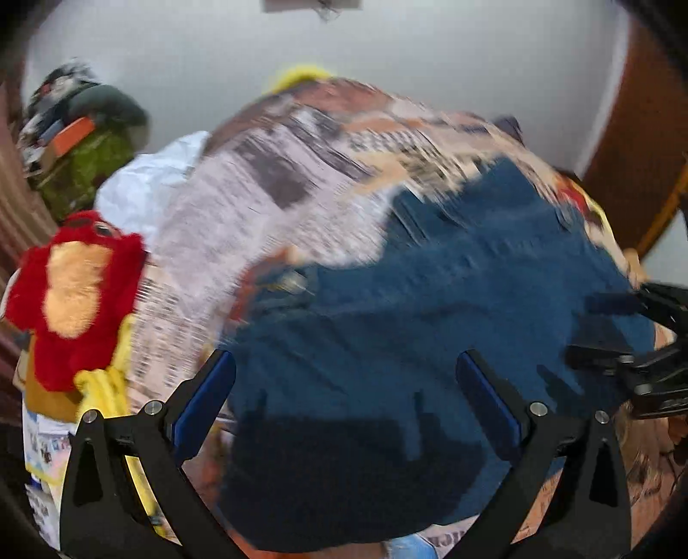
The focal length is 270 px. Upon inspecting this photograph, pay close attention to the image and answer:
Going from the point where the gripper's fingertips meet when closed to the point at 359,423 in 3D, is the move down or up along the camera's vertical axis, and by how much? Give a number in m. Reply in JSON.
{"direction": "down", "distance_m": 0.068}

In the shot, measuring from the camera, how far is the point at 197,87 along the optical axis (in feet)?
2.918

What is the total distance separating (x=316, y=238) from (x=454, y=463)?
0.242 meters

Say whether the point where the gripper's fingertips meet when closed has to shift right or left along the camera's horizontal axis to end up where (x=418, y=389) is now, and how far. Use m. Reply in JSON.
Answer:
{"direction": "right", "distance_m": 0.054}

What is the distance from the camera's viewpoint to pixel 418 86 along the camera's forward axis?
1052mm

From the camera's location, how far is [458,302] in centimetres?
20.7

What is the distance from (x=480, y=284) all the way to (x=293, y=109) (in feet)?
1.503

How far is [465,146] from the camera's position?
40.2cm

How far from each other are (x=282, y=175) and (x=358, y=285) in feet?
0.760

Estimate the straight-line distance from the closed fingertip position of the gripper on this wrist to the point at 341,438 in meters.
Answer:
0.082

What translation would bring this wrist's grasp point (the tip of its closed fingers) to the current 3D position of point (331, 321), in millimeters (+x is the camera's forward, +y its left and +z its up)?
(79, 11, -1)

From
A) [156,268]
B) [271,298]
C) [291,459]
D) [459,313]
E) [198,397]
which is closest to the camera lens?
[198,397]

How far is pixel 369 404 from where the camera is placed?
0.566 ft

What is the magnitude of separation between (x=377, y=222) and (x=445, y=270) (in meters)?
0.100

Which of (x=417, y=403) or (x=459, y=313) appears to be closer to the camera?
(x=417, y=403)

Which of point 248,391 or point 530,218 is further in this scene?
point 530,218

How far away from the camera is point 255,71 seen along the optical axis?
906 millimetres

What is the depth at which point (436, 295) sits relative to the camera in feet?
0.699

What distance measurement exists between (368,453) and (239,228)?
289 mm

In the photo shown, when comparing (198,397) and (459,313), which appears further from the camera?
(459,313)

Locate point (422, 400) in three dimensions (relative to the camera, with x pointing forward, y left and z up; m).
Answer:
(0.171, -0.056, -0.090)

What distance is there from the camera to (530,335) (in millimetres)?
179

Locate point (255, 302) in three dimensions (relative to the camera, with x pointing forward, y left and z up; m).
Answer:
(0.231, 0.082, -0.024)

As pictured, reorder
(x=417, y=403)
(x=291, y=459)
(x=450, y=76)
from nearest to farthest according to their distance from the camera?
1. (x=291, y=459)
2. (x=417, y=403)
3. (x=450, y=76)

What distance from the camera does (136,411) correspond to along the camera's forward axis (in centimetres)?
16.4

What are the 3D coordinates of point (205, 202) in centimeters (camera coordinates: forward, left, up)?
(32.7, 19.8, 10.6)

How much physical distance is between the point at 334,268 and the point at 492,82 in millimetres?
1554
